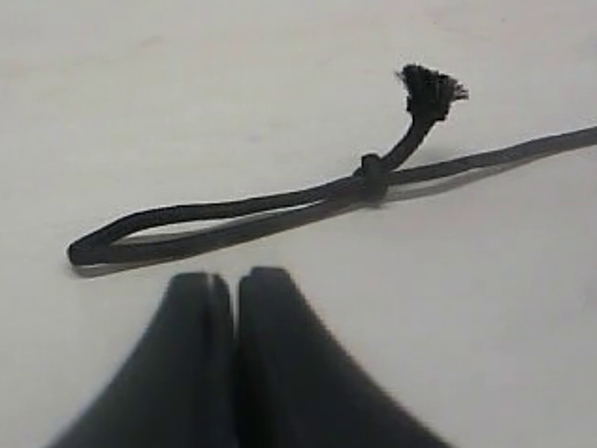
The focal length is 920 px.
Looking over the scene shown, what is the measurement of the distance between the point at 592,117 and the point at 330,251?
0.548 feet

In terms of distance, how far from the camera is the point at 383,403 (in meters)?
0.086

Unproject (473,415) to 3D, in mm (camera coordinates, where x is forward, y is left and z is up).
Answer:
(340, -61, -66)

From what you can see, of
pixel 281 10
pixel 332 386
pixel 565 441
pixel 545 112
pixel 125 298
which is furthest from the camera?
pixel 281 10

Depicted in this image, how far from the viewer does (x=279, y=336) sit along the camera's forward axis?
0.321 ft

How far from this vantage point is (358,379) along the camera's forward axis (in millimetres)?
90

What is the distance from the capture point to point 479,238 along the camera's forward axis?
41.2cm

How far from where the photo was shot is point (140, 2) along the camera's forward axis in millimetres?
610

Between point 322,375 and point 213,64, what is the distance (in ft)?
1.524

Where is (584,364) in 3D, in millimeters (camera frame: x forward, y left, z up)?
(357, -104, -50)

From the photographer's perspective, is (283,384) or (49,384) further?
(49,384)

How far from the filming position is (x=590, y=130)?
1.553 ft

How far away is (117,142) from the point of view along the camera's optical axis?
0.480 meters

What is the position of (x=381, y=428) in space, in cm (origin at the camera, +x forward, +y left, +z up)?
(8.1, -0.7, -1.7)

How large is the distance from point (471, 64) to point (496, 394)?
0.236m

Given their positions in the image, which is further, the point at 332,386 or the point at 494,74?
the point at 494,74

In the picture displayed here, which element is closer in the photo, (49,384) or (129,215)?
(49,384)

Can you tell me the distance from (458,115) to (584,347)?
0.163 m

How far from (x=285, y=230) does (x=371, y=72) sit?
0.478 feet

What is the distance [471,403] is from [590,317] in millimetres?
66

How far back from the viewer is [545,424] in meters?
0.337

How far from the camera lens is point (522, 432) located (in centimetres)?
33.5

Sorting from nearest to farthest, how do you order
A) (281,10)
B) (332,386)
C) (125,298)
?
(332,386) → (125,298) → (281,10)
